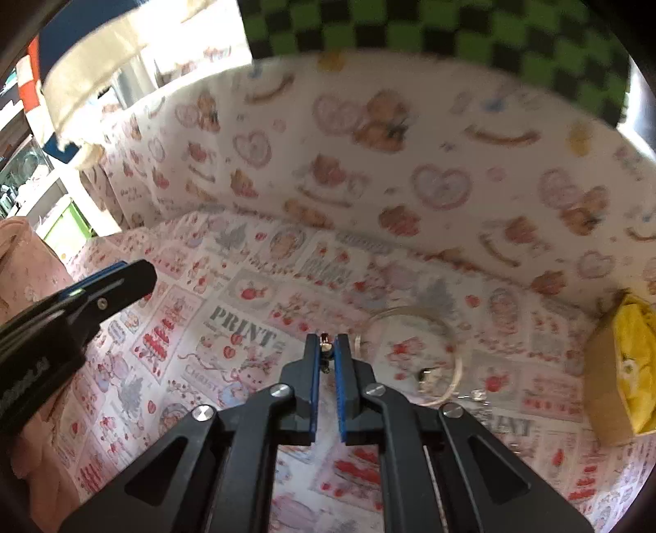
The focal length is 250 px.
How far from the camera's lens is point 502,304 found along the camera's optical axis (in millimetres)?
146

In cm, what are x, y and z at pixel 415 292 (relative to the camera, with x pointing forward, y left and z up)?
(16.2, -5.9, -1.1)

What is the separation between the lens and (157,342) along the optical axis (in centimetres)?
15.8

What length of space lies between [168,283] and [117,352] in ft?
0.272

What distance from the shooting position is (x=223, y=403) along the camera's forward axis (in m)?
0.128

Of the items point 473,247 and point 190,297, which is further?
point 190,297

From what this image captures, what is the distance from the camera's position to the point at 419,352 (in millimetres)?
138

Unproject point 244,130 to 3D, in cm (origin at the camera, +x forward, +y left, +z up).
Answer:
(14.9, 5.7, 10.2)

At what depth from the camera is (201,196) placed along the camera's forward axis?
23.8 centimetres

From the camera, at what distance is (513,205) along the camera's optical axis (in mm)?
112

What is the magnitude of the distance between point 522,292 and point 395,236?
110mm

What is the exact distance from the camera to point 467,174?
0.377 feet

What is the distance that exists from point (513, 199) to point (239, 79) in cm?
18.0

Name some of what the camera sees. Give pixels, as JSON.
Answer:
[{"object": "thin silver bangle", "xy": [410, 314]}]

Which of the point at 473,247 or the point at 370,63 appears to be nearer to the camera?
the point at 370,63

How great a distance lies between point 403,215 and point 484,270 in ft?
0.251

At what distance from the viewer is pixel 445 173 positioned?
121mm

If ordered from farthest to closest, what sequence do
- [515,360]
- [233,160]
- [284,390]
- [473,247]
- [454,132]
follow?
[233,160] → [473,247] → [515,360] → [454,132] → [284,390]
